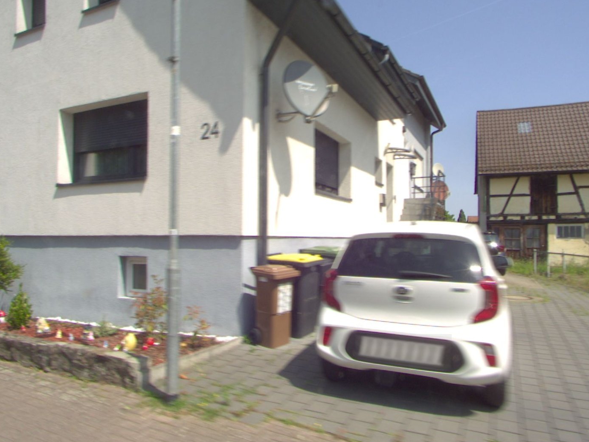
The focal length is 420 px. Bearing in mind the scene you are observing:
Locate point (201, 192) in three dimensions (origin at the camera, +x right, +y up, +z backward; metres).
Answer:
(-1.25, 0.37, -5.63)

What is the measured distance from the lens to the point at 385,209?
11436mm

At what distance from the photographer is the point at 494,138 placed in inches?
897

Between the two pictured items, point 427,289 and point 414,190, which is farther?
point 414,190

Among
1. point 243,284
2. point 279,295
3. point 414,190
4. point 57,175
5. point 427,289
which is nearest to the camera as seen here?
point 427,289

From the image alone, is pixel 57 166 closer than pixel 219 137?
No

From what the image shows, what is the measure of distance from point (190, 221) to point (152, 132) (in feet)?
4.69

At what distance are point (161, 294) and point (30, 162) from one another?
4199 millimetres

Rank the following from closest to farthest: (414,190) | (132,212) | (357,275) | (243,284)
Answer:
(357,275) < (243,284) < (132,212) < (414,190)

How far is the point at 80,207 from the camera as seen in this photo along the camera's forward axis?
6675 millimetres

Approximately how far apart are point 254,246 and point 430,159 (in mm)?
15056

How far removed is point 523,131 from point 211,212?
22414 millimetres

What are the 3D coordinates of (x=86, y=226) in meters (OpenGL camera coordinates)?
(-3.25, -0.09, -6.60)

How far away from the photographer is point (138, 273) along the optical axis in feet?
21.3

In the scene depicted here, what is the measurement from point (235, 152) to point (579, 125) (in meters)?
22.9

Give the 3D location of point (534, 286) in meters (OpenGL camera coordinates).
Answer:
(6.63, -1.75, -11.47)

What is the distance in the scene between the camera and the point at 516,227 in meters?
20.5

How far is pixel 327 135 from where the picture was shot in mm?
8355

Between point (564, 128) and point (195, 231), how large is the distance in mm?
23009

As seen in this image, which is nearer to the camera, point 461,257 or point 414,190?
point 461,257

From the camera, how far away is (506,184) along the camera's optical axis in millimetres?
20766

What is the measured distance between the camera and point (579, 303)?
27.3 ft

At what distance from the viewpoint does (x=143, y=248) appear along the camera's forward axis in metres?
6.05
